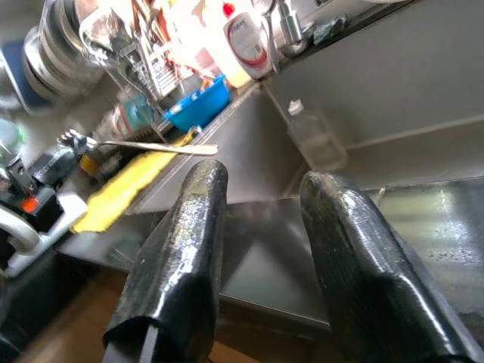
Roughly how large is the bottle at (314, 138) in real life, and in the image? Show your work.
Actual size ≈ 16.2 cm
Edges: (291, 100), (334, 169)
Size in the image = √((334 - 291)² + (169 - 100)²) = 81 px
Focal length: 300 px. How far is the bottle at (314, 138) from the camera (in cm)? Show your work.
Depth = focal length × actual size / size in the image = 300 × 16.2 / 81 = 60.0 cm
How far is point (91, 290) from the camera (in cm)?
57.8
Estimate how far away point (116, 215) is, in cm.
45.7
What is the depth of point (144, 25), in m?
0.68
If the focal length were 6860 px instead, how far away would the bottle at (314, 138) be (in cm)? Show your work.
Depth = focal length × actual size / size in the image = 6860 × 16.2 / 81 = 1372.0 cm
